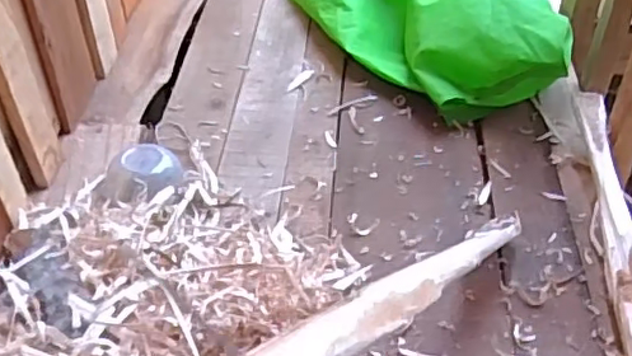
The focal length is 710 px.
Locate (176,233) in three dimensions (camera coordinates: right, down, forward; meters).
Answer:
(-0.150, 0.060, 0.792)

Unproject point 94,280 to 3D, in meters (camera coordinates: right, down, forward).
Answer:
(-0.219, 0.102, 0.737)

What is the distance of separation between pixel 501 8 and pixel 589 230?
0.344m

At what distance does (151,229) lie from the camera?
2.592ft

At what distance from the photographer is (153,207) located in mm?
841

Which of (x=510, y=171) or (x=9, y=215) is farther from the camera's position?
(x=510, y=171)

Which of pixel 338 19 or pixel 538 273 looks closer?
pixel 538 273

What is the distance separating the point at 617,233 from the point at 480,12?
37.9 cm

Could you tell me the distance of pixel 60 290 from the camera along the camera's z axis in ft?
2.354

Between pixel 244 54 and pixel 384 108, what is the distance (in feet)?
0.848

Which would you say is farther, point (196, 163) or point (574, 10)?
point (574, 10)

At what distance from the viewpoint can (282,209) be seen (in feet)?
2.868

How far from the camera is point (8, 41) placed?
2.671ft

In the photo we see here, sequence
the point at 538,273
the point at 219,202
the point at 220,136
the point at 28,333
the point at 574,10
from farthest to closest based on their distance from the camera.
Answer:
the point at 574,10 > the point at 220,136 > the point at 219,202 > the point at 538,273 > the point at 28,333

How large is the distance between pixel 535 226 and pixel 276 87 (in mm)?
438

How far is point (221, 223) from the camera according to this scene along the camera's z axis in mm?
842

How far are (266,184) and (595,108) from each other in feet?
1.488

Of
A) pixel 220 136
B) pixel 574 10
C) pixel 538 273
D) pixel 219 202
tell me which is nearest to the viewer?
pixel 538 273

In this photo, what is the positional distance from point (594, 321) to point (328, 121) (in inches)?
17.95

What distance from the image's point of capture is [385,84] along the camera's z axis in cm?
106.9

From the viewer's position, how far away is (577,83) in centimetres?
106.5

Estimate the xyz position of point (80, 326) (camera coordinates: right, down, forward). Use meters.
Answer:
(-0.210, 0.134, 0.667)

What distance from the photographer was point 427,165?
939 millimetres
